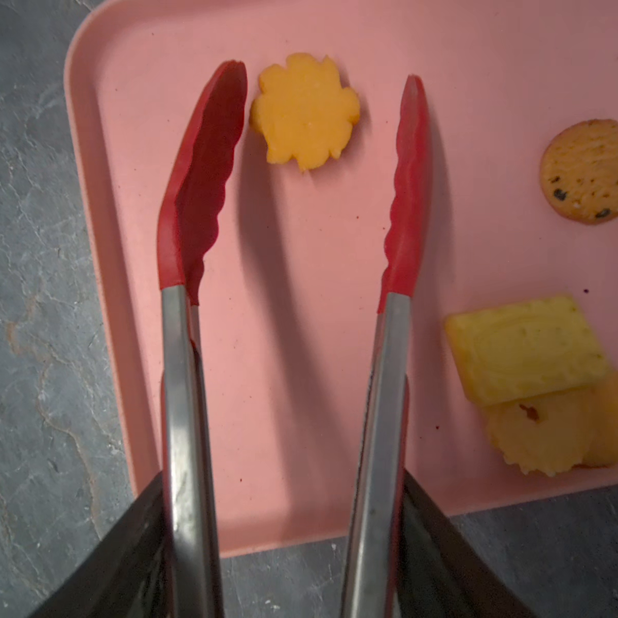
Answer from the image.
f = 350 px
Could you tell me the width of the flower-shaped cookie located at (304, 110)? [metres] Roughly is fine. 0.04 metres
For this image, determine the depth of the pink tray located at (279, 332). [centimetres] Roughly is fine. 15 centimetres
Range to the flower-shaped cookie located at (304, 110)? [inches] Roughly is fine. 6 inches
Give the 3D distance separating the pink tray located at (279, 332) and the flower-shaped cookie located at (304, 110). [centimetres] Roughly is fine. 9 centimetres
